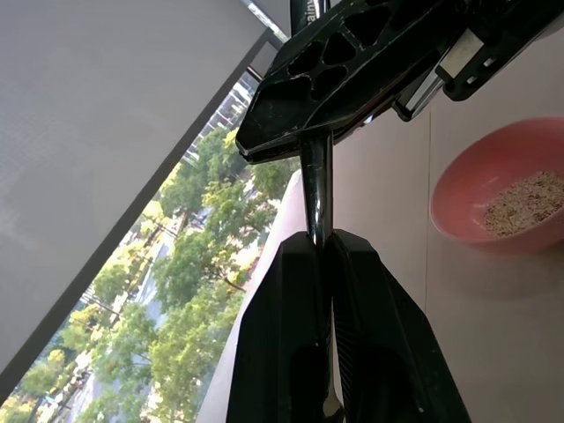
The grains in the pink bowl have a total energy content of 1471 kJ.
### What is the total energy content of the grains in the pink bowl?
1471 kJ

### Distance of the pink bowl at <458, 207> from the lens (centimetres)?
The pink bowl at <458, 207> sits about 31.8 cm away.

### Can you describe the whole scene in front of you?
Your black gripper reaches over a pale surface, with a pink bowl holding small light-coloured grains on the right. On the left, a window looks out on green trees and what seems to be a street below, beside a large grey area. The view is tilted.

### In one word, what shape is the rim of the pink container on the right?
Round

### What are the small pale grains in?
The grains are in a pink bowl.

